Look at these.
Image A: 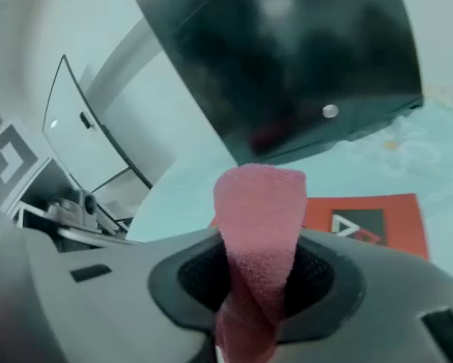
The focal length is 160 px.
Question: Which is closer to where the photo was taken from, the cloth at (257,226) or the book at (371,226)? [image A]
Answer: the cloth

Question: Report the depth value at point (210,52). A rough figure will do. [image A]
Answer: about 18 cm

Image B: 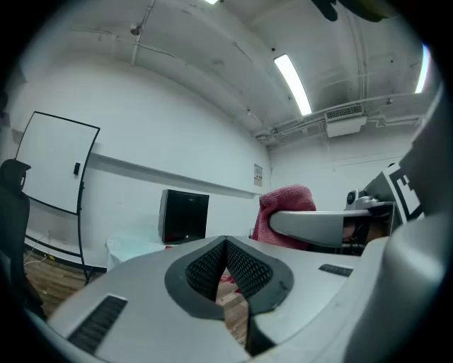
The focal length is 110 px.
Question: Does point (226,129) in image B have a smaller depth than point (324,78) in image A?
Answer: nope

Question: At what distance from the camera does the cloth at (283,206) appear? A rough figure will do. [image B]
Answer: about 10 cm

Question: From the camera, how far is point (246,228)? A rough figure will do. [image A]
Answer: about 7 cm

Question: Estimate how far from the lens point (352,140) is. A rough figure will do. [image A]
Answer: about 20 cm

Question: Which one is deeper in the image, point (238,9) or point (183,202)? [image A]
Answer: point (183,202)

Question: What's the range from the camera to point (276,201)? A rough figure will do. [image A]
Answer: about 7 cm

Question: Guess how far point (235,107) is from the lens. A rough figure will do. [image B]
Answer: about 184 cm

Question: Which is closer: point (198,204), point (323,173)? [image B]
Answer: point (198,204)

